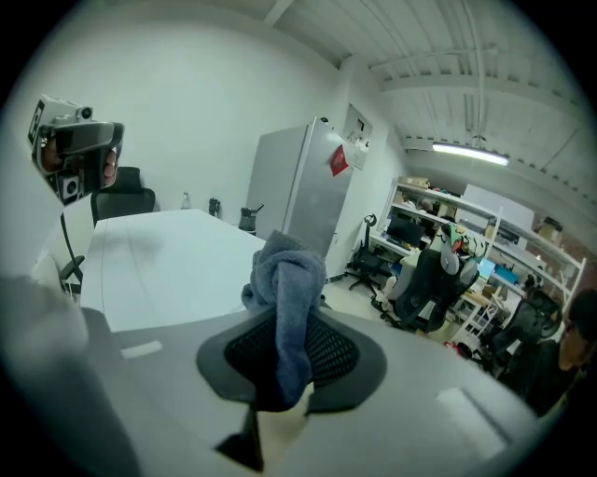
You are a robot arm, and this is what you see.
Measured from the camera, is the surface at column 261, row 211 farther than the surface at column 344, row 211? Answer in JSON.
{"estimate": false}
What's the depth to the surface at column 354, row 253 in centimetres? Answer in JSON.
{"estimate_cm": 225.2}
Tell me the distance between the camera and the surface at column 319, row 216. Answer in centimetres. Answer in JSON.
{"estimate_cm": 87.1}
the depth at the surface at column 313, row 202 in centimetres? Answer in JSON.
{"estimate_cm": 77.9}
